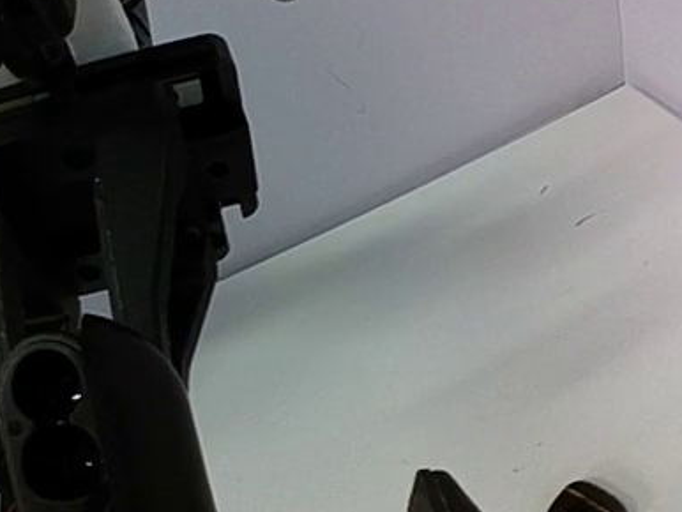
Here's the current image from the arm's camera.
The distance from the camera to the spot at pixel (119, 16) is 0.157 meters.
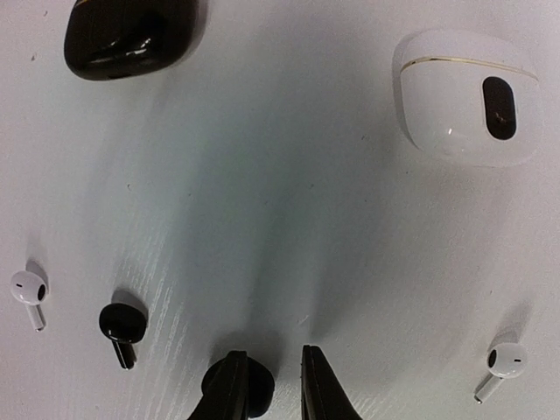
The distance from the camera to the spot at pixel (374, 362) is 0.099 meters.
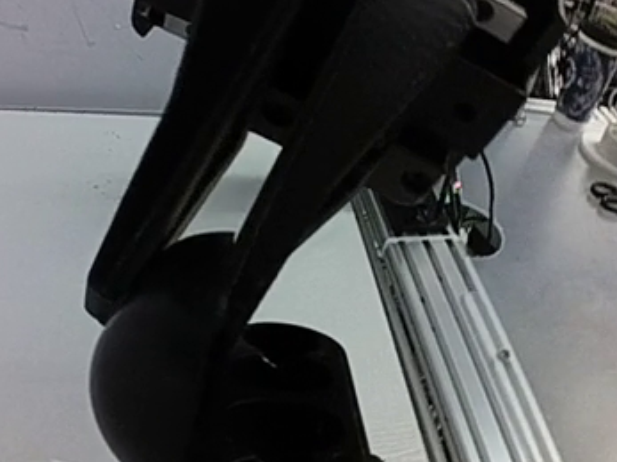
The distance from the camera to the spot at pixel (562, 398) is 0.542 meters.
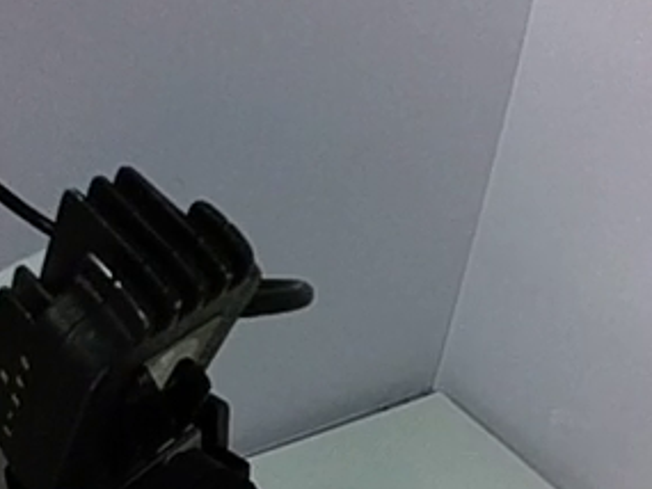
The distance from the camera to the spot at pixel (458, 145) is 0.715 meters.
